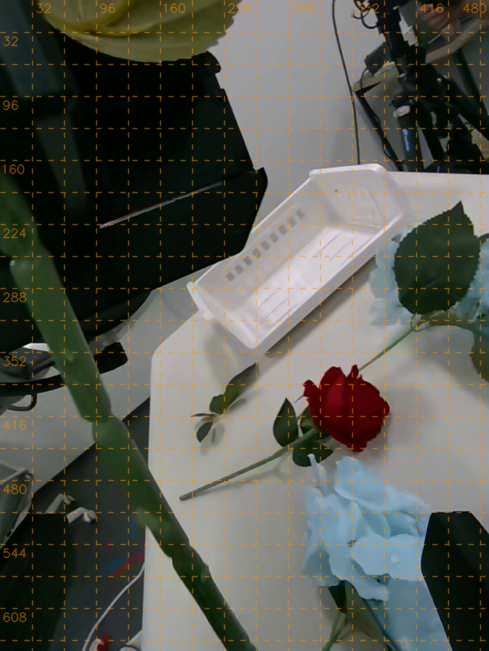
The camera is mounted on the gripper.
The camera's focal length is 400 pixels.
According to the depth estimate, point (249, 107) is 2.087m from the camera.
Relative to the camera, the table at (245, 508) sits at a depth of 0.459m.
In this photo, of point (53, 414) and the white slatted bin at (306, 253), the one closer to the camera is the white slatted bin at (306, 253).
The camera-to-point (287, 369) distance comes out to 0.605m.
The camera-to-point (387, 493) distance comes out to 0.277m.
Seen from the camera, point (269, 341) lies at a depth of 0.648m.
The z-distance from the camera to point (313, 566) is 0.253m.
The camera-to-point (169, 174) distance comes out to 0.107m.
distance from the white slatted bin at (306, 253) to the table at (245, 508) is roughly 0.541m
